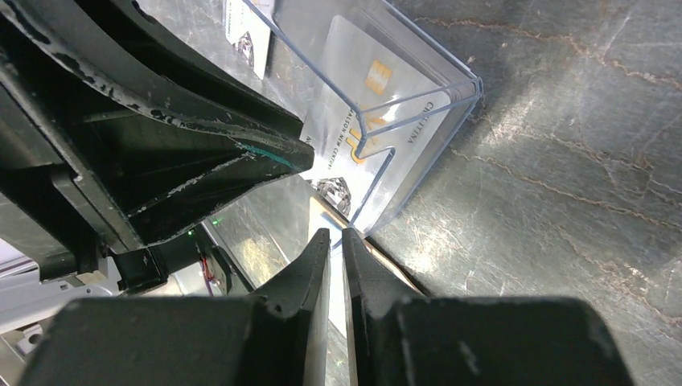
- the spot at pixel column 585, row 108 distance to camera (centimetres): 10
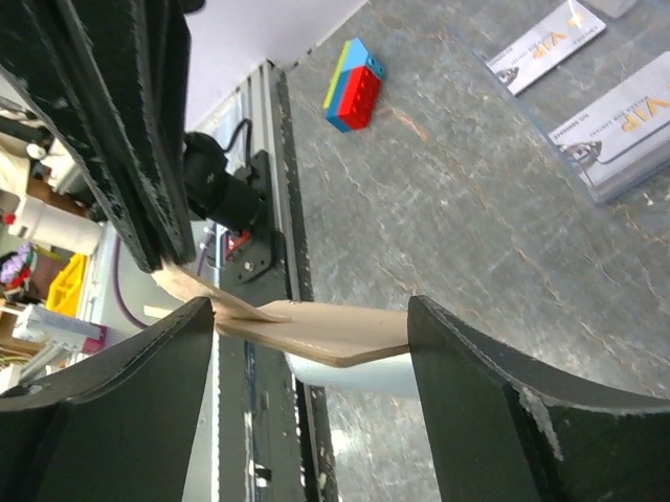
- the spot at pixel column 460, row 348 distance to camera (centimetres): 10
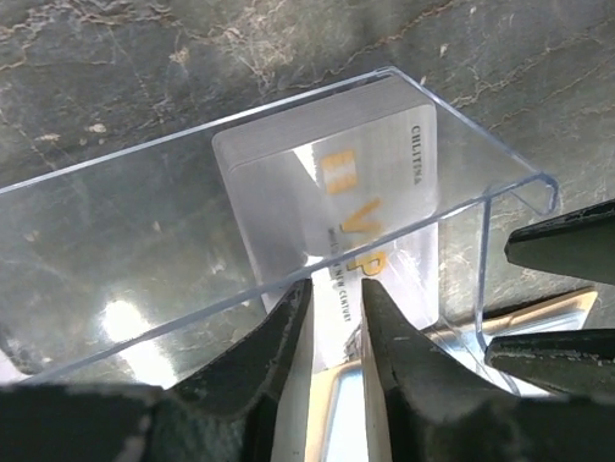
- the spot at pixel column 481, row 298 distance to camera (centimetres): 22
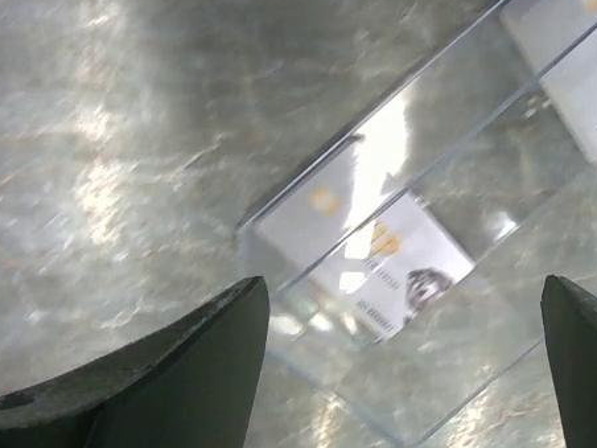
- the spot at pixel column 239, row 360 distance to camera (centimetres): 13
